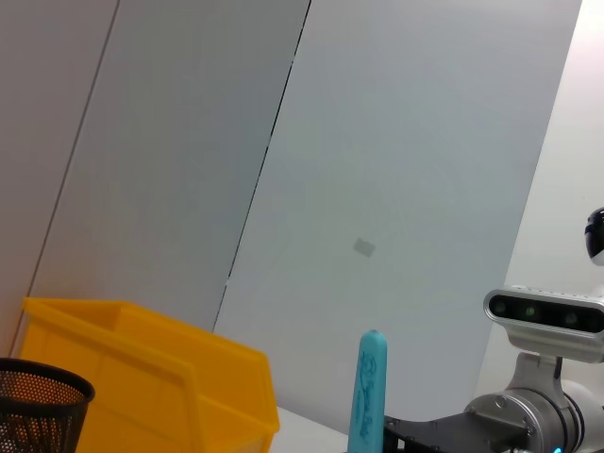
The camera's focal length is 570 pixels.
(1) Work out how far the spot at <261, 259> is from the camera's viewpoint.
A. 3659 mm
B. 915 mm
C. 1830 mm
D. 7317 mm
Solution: B
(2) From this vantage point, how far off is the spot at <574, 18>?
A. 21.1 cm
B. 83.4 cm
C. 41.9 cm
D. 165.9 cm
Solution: B
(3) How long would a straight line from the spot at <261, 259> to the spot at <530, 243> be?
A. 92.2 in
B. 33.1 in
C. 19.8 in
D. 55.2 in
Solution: D
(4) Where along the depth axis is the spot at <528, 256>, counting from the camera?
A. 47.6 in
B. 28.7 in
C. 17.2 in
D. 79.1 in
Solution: D
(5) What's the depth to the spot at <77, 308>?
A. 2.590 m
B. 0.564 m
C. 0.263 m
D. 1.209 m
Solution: B
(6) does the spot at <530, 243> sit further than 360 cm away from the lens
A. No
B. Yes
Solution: A
